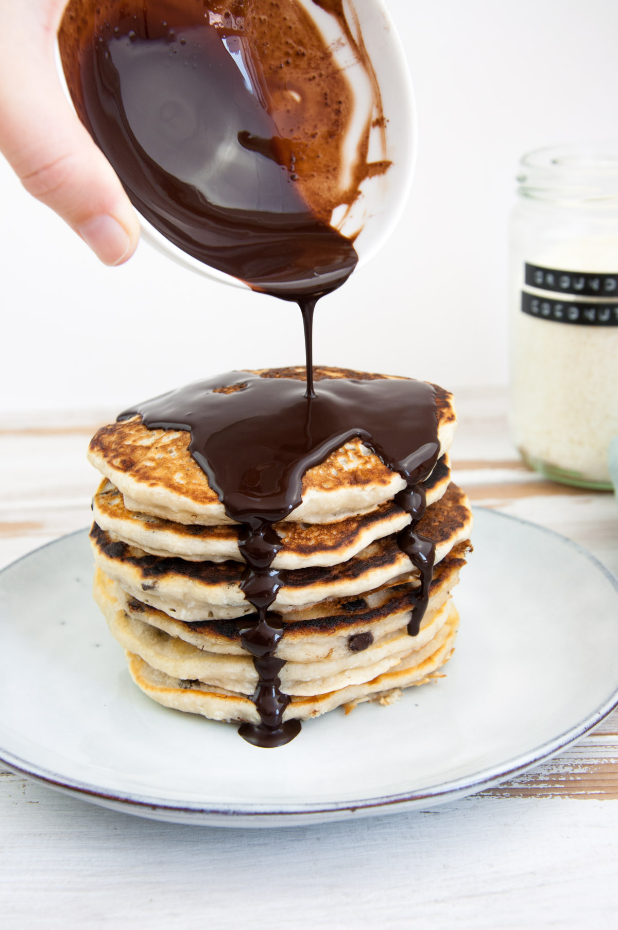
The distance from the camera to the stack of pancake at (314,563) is 0.34 m.
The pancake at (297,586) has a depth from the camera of 0.35 m.
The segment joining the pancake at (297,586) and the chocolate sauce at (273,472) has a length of 0.03 m.
